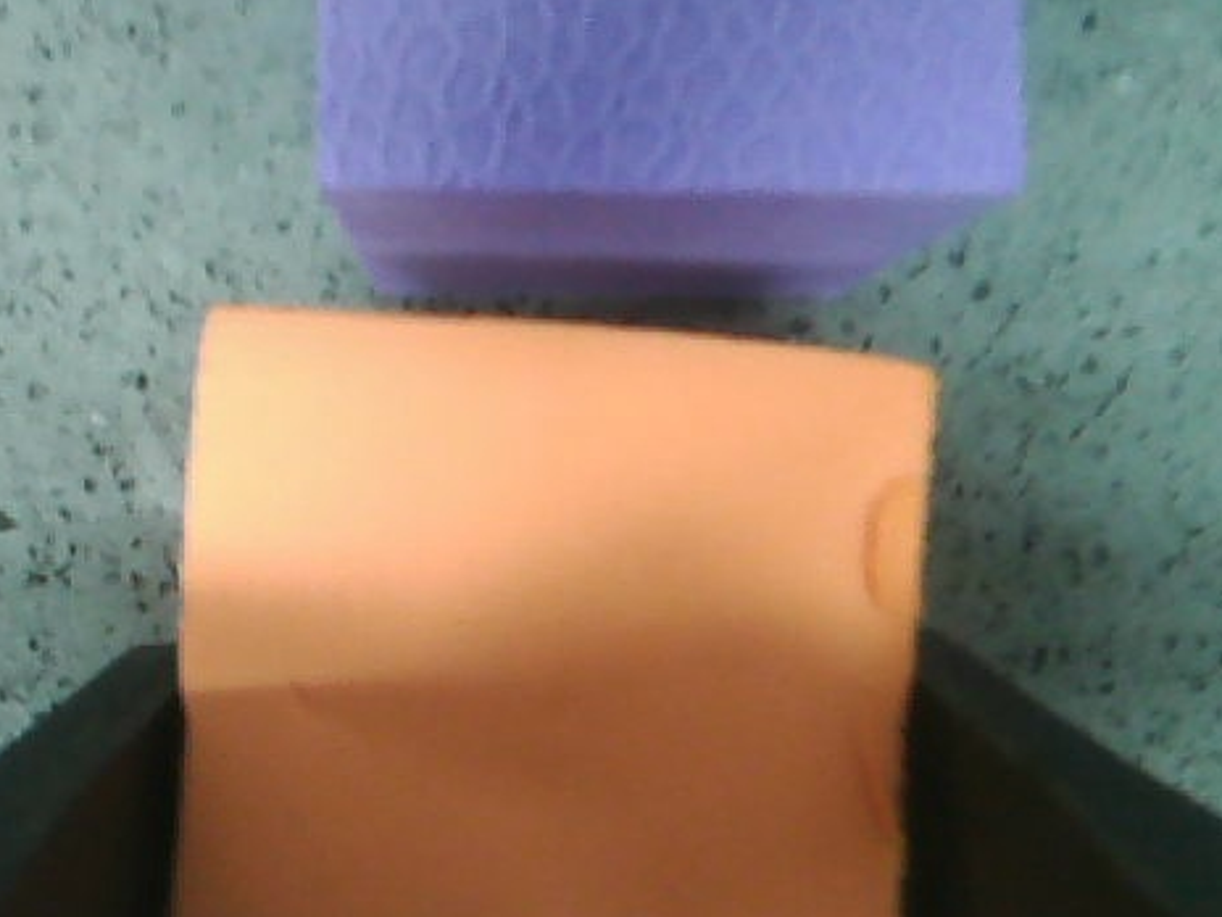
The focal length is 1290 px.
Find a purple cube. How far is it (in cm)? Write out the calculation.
Location: (622, 69)
Edge pixels: (322, 71), (1020, 71)
Apparent size = 1020 − 322 = 698 px
Real size ≈ 5.9 cm
Distance from the camera = focal length × real size ÷ apparent size = 1290 × 5.9 ÷ 698 = 10.9 cm
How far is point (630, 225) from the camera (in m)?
0.12
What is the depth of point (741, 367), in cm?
10.4
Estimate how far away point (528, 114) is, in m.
0.11
